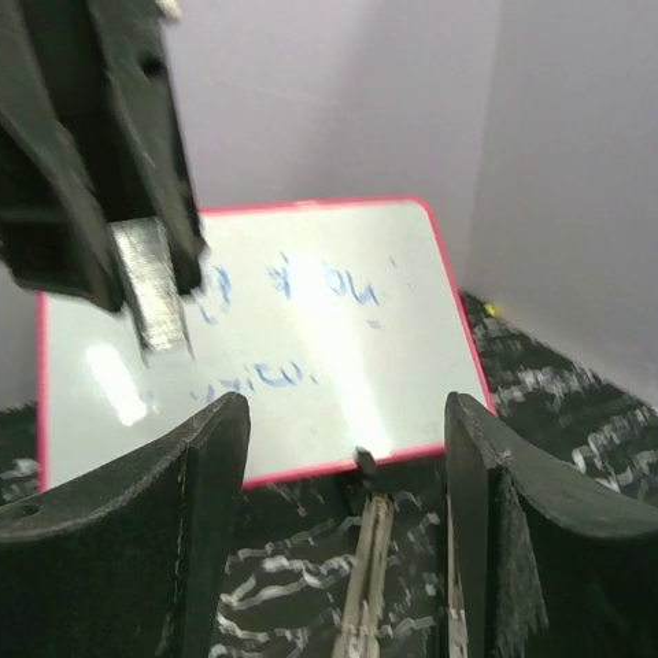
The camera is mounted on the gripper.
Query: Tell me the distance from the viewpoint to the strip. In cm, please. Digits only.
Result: 15.5
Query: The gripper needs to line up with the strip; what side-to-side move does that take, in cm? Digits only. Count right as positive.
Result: -5.0
